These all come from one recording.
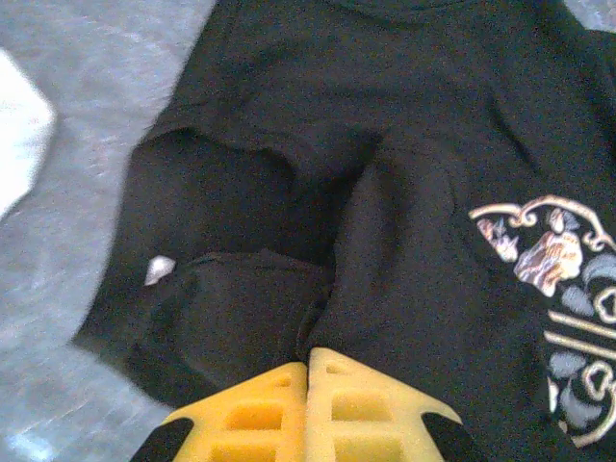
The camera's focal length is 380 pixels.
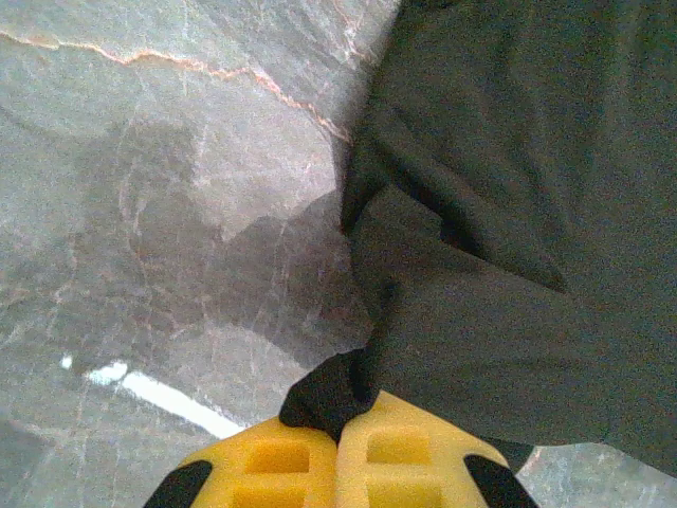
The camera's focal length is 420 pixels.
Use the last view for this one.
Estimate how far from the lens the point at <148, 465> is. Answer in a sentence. I'd say 13.5 cm.
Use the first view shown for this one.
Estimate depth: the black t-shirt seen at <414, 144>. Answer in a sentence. The black t-shirt seen at <414, 144> sits about 22.3 cm away.
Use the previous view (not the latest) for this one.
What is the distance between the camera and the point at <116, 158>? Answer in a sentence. The depth is 20.2 cm.
